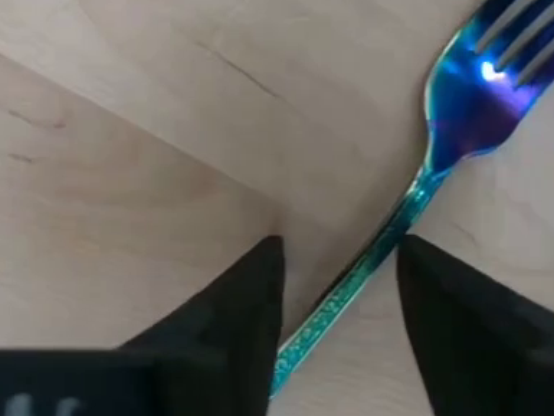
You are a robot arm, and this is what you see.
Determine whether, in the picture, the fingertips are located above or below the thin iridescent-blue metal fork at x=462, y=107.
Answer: below
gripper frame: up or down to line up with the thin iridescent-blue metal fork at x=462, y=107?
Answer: up
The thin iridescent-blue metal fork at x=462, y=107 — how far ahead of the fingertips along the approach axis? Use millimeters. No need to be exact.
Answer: 12mm
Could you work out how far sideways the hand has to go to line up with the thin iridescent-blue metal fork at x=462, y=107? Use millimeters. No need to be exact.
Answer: right by 30mm
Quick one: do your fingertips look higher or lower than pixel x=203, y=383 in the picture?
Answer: higher
